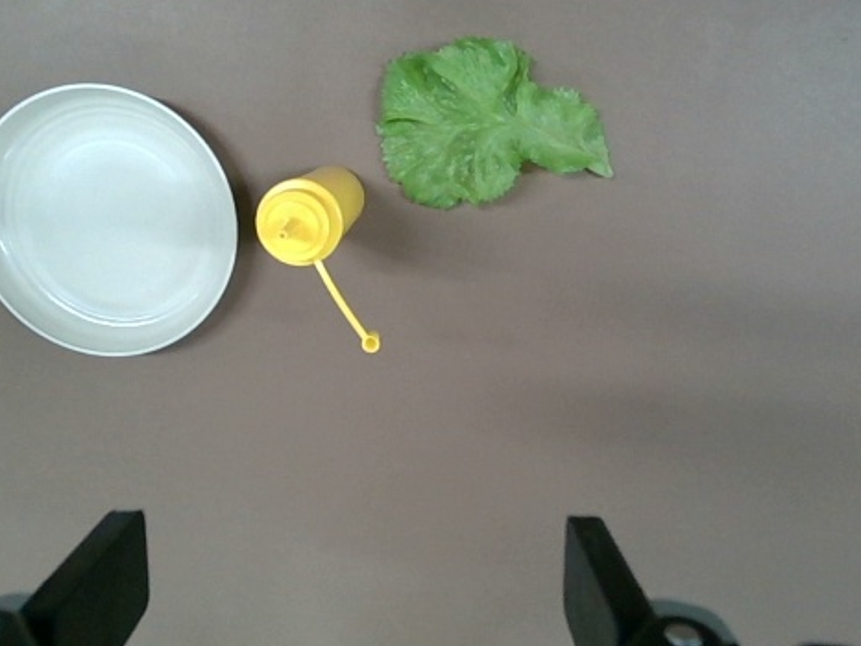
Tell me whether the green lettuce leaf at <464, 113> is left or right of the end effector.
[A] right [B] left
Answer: [A] right
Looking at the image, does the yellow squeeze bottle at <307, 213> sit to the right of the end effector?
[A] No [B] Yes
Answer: [A] No
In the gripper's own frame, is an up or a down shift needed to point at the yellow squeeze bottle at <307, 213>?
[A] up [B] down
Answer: [A] up
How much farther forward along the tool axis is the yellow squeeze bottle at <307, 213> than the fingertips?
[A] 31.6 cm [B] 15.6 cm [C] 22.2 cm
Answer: [C] 22.2 cm
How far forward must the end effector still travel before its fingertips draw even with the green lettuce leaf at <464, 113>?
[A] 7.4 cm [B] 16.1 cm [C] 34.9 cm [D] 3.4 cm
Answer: [C] 34.9 cm
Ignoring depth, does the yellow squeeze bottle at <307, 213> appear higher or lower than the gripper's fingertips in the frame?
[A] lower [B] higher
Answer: [B] higher
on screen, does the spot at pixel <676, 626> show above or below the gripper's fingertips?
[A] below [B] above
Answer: [A] below
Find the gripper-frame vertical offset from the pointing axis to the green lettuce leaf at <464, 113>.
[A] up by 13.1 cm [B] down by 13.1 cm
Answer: [A] up by 13.1 cm
